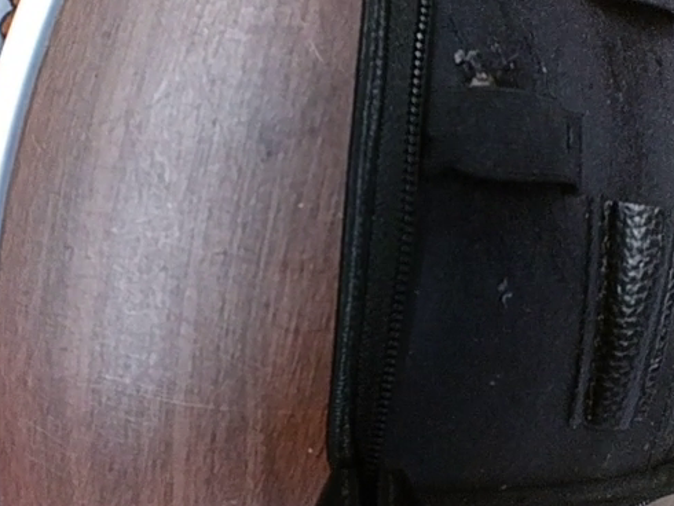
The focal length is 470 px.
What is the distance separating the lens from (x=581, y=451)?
0.331 feet

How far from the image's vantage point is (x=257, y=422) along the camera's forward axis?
0.100 m

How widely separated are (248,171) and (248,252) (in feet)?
0.055

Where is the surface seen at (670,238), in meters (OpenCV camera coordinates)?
(0.082, -0.003, 0.095)

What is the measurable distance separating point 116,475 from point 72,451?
0.013 m

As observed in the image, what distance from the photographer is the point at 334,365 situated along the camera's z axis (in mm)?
97

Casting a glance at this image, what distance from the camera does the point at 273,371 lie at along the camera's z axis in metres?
0.099

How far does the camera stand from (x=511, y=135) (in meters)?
0.091

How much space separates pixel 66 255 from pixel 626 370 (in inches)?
5.29

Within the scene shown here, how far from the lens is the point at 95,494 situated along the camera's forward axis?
0.099 metres

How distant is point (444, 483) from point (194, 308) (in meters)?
0.071

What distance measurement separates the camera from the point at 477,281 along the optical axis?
0.095 meters

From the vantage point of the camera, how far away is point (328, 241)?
9.6cm

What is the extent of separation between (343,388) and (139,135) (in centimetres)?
6.8

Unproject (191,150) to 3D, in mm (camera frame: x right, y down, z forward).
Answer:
(-30, -21, 92)

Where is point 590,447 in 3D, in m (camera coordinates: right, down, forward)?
(0.065, 0.051, 0.101)

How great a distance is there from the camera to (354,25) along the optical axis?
0.300ft
